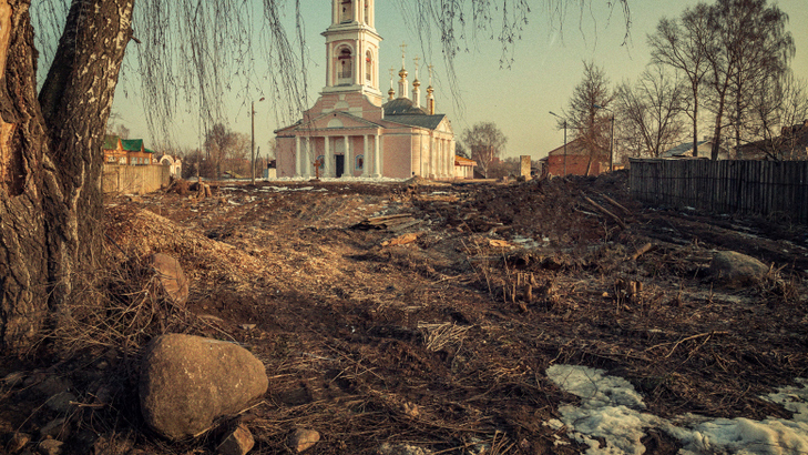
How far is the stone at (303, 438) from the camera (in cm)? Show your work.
Endpoints: (287, 439), (319, 439)
Physical span ≈ 17.9 cm
Span in the image = 319 − 287 = 32 px
Focal length ≈ 470 px
Distance = focal length × physical span ÷ span in the image = 470 × 17.9 ÷ 32 = 262.9 cm
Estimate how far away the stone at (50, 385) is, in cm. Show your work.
Endpoints: (33, 391), (67, 379)
Physical span ≈ 22.4 cm
Span in the image = √((67 − 33)² + (391 − 379)²) = 36 px
Distance = focal length × physical span ÷ span in the image = 470 × 22.4 ÷ 36 = 292.4 cm
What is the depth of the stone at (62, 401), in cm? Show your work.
Endpoints: (45, 401), (75, 401)
Physical span ≈ 17.7 cm
Span in the image = 75 − 45 = 30 px
Distance = focal length × physical span ÷ span in the image = 470 × 17.7 ÷ 30 = 277.3 cm
